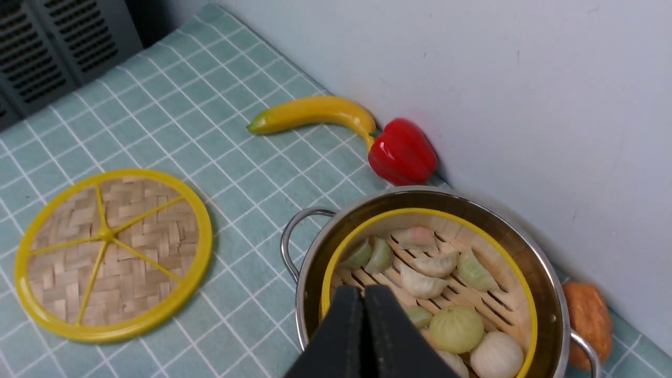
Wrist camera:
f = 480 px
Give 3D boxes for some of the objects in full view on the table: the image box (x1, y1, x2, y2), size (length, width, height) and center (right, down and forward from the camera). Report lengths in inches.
round woven bamboo lid: [16, 170, 212, 342], [8.2, 8.0, 1.4], [-9.9, 2.8, 22.0] in

